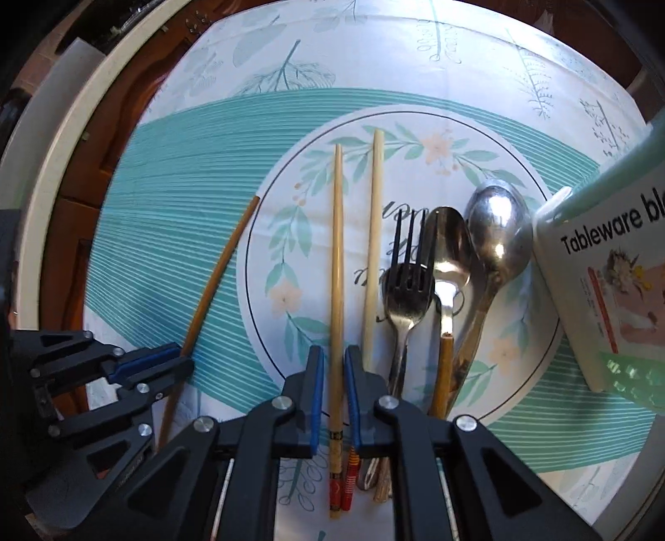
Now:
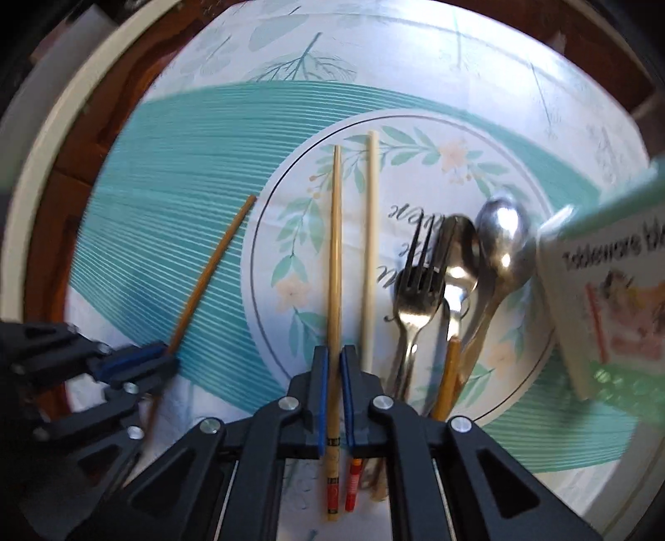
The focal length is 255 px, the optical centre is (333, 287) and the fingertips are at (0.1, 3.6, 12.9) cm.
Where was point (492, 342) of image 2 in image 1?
[492, 337]
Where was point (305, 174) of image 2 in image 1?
[291, 182]
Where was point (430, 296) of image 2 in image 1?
[420, 293]
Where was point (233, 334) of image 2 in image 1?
[235, 343]
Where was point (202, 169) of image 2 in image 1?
[197, 187]
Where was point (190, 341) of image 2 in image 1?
[197, 351]
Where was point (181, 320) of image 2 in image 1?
[188, 332]
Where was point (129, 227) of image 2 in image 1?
[136, 247]
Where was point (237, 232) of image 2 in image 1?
[236, 244]
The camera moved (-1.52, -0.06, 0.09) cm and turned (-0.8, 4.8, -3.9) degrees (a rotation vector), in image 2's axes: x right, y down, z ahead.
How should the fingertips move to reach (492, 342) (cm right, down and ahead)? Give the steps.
In image 1: (492, 337)
Lens distortion: too large to triangulate
Depth ≈ 11.0 cm
Right of the camera ≈ 8.2 cm
Down from the camera ≈ 2.8 cm
Offset = (right, down, depth) - fingertips = (8.2, 2.8, 11.0) - (0.1, 3.6, 12.9) = (8.1, -0.8, -1.9) cm
Is that point where the fingertips would close? no
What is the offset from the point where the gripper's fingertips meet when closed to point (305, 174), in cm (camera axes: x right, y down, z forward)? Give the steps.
In image 1: (291, 182)
Lens distortion: small
Corrected for the turn = (291, 182) rotated by (0.8, -4.8, 3.9) degrees = (276, 173)
Shift in x = 276 - 305 = -29 px
Pixels from centre = 276 - 333 = -57 px
Depth = (focal length × move right - pixels from centre × move ahead) / shift = (255 × (-1.52) - (-57) × 0.09) / (-29) = (-387.6 - (-5.13)) / (-29) = -382.47 / (-29) = 13.2 cm
Right of the camera ≈ -1.5 cm
Down from the camera ≈ -6.3 cm
Offset = (right, down, depth) - fingertips = (-1.5, -6.3, 13.2) - (0.1, 3.6, 12.9) = (-1.6, -9.9, 0.3) cm
Is that point where the fingertips would close? no
